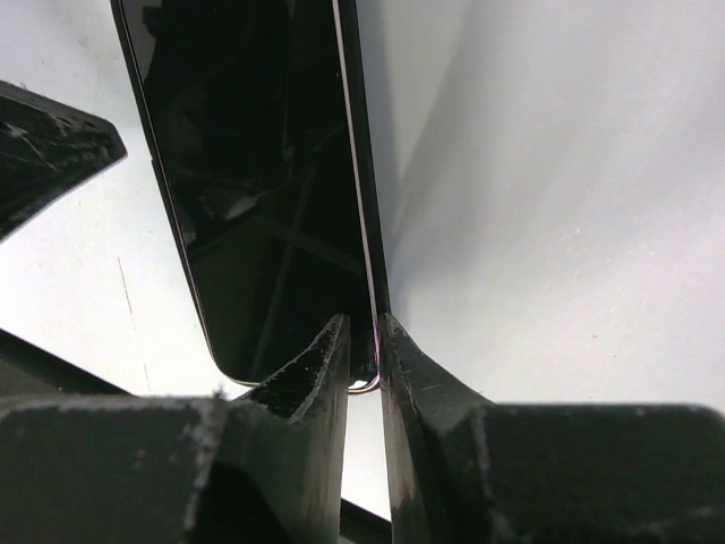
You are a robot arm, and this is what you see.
Q: Does reaching the phone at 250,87 mean moving the hand left or right?
A: left
Q: How far ahead of your fingertips is the phone, counting only the way the gripper faces? I need it in cm. Number only.
A: 4.6
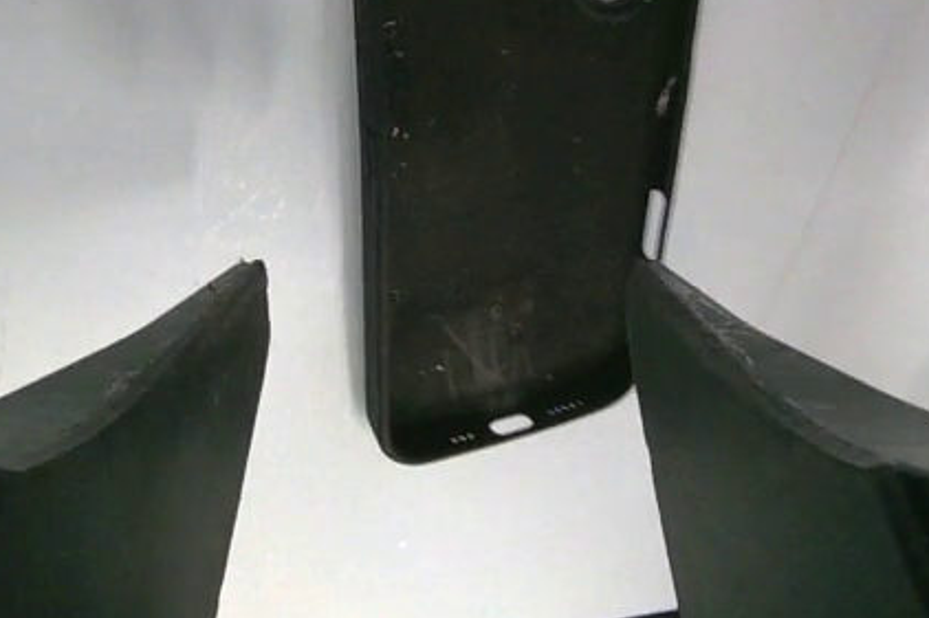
Q: Does reaching the black phone case at 520,97 mean moving the hand left or right?
A: right
Q: How far ahead of your fingertips is the black phone case at 520,97, counting only the way the gripper faces? I need it in cm. Number only.
A: 5.2
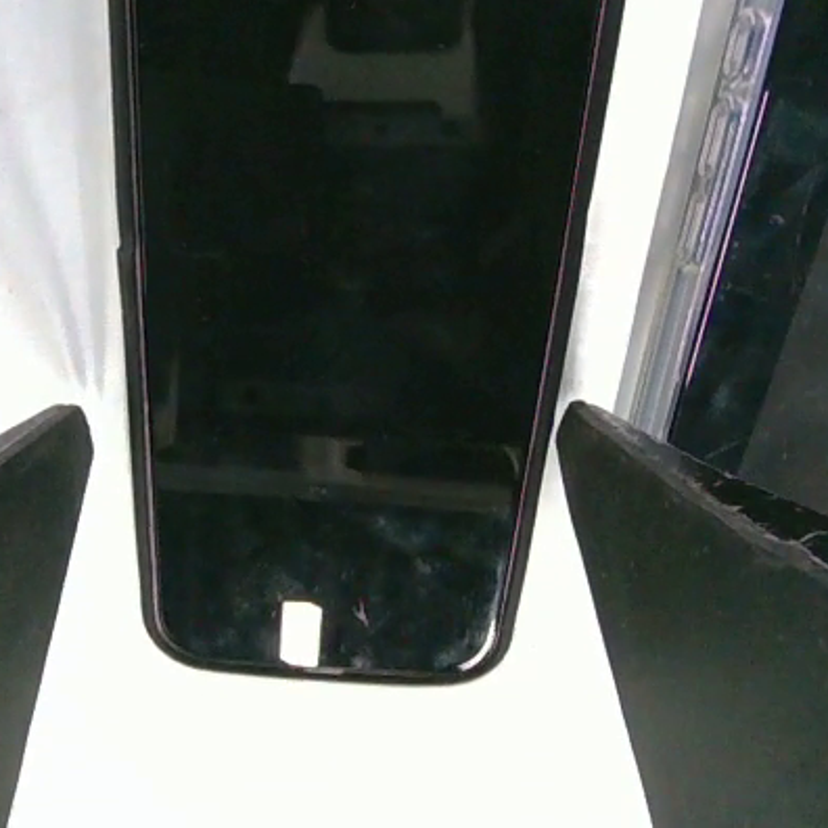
Q: How far ahead of your fingertips is the phone at 364,42, counting only the way the gripper faces? I need it in cm. Number only.
A: 3.6
